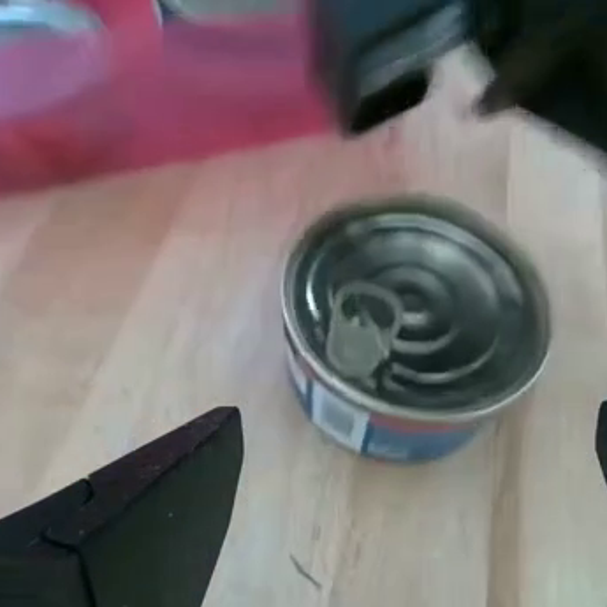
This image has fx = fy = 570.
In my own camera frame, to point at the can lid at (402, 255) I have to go up.
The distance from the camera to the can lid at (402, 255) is 178 mm.
